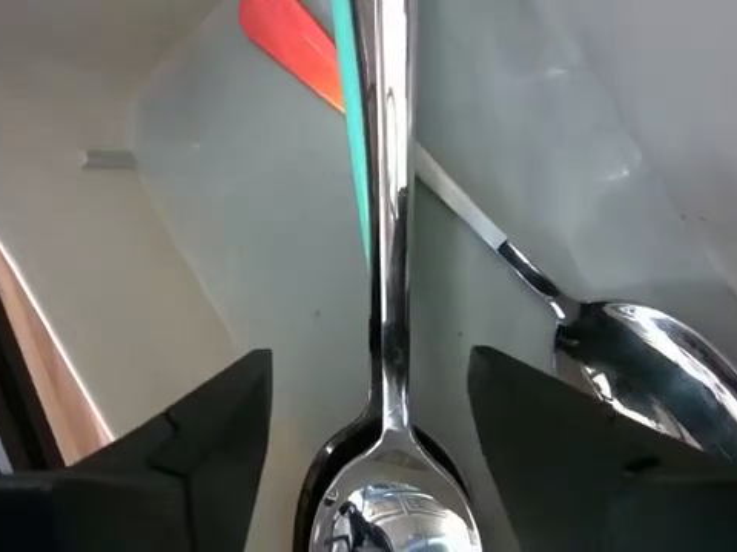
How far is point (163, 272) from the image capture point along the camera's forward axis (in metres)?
0.148

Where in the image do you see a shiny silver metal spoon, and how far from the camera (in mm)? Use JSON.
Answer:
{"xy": [380, 307], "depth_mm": 110}

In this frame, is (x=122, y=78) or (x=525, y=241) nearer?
(x=525, y=241)

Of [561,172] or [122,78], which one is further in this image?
[122,78]

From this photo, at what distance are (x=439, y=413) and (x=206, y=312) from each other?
0.250ft

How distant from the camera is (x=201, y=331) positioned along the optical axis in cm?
14.8

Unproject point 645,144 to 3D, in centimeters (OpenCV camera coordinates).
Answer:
(6.3, -3.0, 12.0)

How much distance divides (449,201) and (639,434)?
70 millimetres

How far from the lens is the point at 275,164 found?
0.141 m

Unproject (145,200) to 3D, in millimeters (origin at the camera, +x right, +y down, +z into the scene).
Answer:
(-72, -24, 154)

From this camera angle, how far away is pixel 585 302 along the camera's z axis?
0.422ft

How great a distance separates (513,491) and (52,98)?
6.34 inches

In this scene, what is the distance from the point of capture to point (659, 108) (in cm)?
11.7

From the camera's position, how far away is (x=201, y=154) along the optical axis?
0.147 metres

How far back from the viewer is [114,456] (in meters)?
0.059

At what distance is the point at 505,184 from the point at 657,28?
45mm

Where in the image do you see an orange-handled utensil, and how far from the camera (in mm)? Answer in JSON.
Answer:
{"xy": [290, 37], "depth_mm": 131}

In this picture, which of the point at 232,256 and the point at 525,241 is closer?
the point at 525,241

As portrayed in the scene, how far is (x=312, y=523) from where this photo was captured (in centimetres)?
11.1
